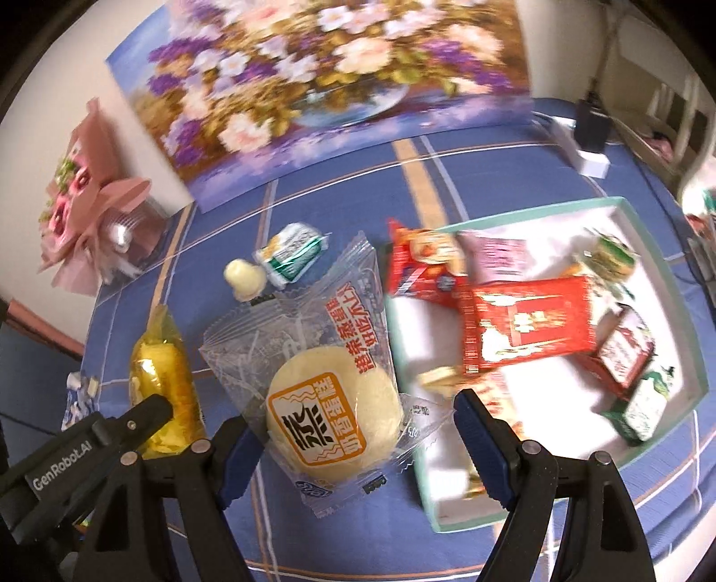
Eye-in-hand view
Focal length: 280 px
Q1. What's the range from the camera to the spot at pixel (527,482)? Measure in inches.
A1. 2.1 inches

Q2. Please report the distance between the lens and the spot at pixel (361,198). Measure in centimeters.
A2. 31.1 centimeters

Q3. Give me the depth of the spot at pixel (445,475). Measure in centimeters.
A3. 17.2 centimeters

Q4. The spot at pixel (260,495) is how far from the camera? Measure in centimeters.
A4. 20.2 centimeters

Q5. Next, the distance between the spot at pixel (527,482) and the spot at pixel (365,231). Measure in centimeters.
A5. 27.4 centimeters

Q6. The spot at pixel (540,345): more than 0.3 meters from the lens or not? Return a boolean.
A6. false

